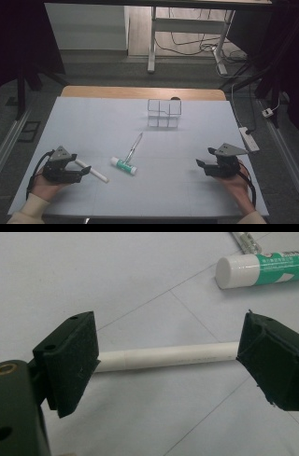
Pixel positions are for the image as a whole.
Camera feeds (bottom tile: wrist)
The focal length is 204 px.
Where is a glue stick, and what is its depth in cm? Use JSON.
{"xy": [274, 267], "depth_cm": 16.3}
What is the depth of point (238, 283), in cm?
16.5
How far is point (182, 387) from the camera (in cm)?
13.6
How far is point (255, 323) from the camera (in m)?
0.090
